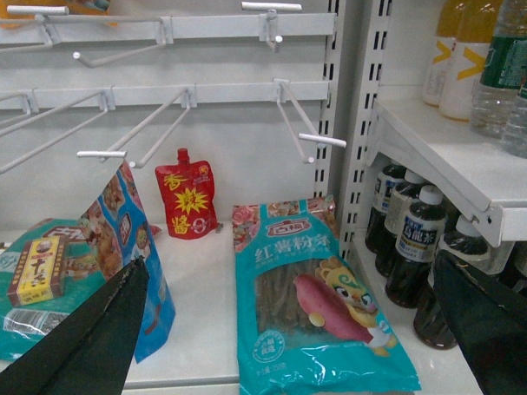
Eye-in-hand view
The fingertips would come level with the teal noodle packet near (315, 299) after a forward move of 25.1 cm.
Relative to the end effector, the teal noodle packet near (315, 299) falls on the right.
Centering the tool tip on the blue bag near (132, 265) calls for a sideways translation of 4.1 cm to the left.
